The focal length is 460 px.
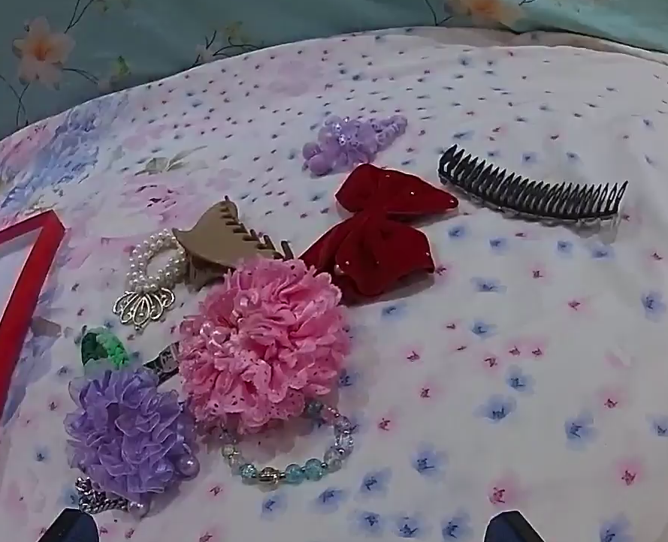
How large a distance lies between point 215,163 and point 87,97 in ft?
0.95

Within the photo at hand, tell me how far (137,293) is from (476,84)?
35.8cm

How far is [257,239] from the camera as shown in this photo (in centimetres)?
29.4

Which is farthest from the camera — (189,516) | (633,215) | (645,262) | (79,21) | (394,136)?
(79,21)

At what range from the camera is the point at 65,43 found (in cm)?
49.0

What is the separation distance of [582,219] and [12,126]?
0.73 metres

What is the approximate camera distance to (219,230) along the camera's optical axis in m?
0.31

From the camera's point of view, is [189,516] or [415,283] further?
[415,283]

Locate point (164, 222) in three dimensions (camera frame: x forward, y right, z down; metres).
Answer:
(0.373, -0.141, -0.045)

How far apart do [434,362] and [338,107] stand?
304 millimetres

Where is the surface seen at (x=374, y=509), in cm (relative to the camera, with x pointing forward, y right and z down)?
(16.6, 1.8, 9.3)

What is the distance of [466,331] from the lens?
0.714 feet

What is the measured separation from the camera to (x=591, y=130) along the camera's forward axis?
31.9 cm

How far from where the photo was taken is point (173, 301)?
1.007ft

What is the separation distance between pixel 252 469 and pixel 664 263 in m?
0.25

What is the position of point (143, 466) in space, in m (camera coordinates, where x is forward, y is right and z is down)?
(0.197, -0.093, 0.093)

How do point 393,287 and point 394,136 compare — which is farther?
point 394,136

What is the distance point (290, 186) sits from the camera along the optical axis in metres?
0.37

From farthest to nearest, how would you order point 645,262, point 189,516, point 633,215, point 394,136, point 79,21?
1. point 79,21
2. point 394,136
3. point 633,215
4. point 645,262
5. point 189,516

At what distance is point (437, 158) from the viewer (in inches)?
13.19

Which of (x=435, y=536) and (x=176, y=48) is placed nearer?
(x=435, y=536)

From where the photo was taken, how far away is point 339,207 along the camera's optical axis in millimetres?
325

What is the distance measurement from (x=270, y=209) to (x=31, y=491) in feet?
0.86
